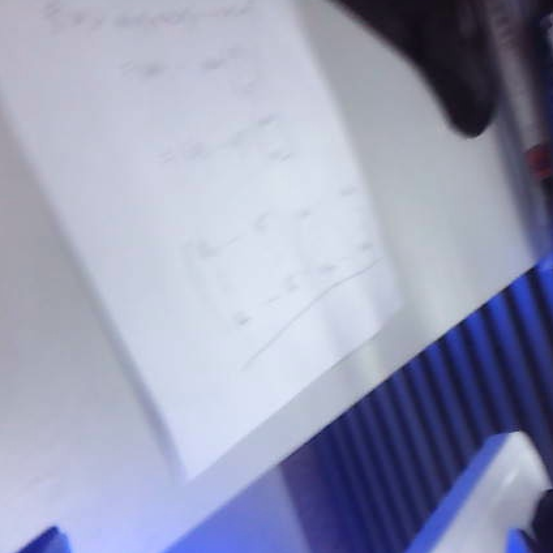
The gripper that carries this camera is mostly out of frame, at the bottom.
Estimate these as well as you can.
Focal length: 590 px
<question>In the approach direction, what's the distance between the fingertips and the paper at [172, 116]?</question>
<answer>~9.1 in</answer>
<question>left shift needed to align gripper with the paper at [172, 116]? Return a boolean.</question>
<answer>true</answer>
